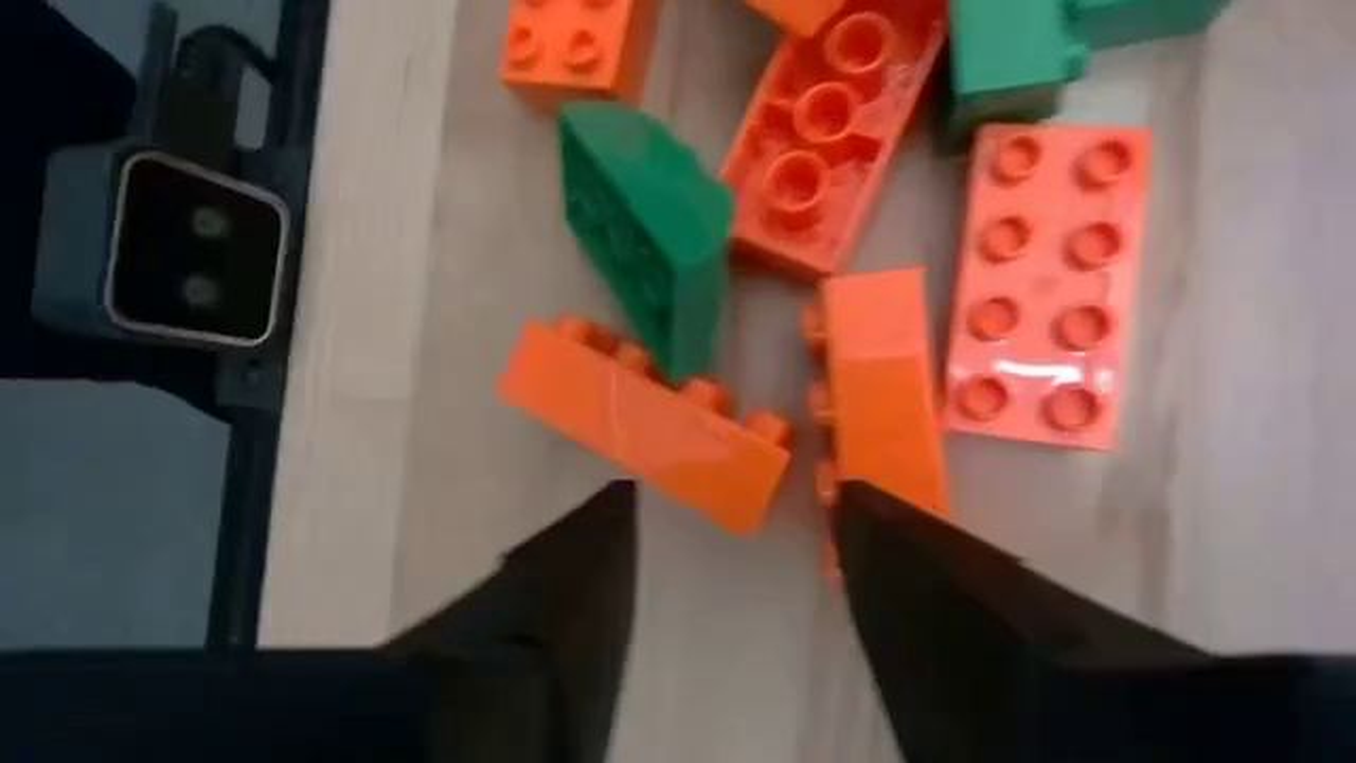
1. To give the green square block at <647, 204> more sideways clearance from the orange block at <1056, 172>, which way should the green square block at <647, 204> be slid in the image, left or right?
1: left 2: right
1
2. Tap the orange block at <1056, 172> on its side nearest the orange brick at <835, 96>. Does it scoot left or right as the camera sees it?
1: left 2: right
2
